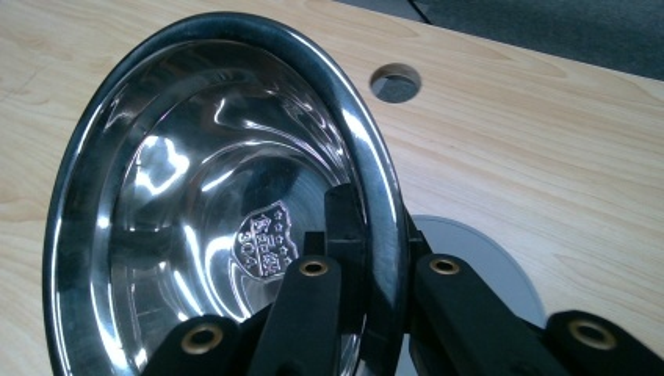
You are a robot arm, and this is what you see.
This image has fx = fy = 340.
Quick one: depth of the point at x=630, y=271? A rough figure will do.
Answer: 240 mm
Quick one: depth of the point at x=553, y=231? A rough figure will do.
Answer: 258 mm
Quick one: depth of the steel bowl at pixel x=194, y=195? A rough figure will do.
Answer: 177 mm
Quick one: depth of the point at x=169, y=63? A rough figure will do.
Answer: 135 mm
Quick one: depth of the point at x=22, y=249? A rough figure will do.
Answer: 304 mm
